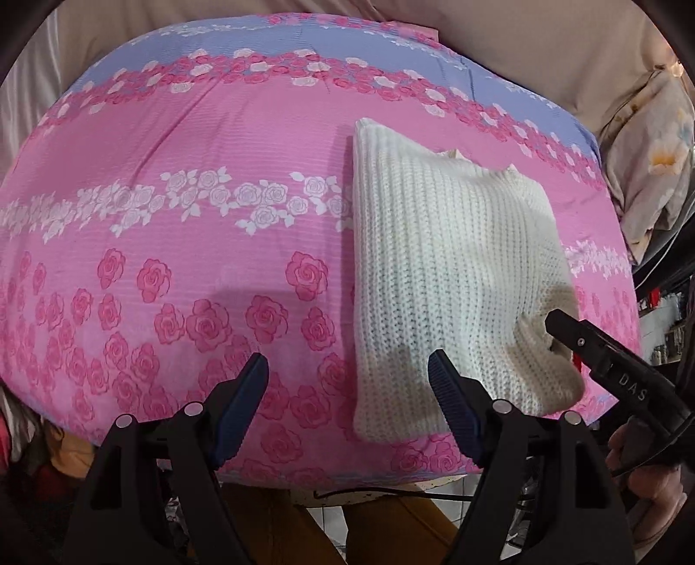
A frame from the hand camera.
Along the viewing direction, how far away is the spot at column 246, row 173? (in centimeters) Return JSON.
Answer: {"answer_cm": 23.4}
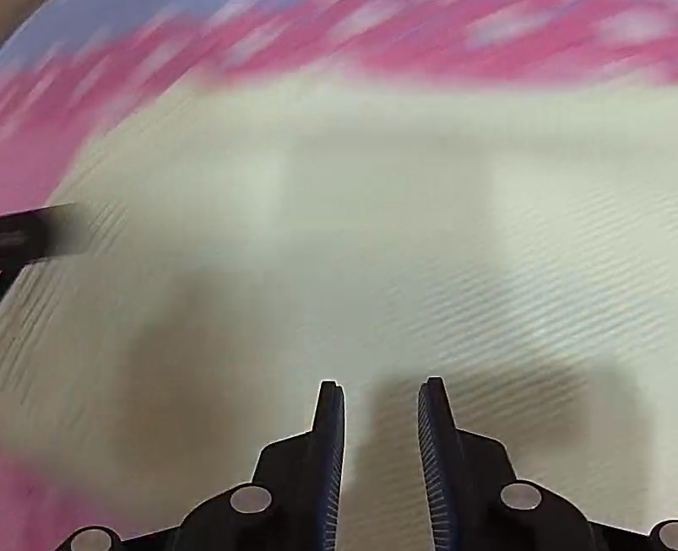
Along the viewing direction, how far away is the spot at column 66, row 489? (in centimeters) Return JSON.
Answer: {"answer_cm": 21.3}
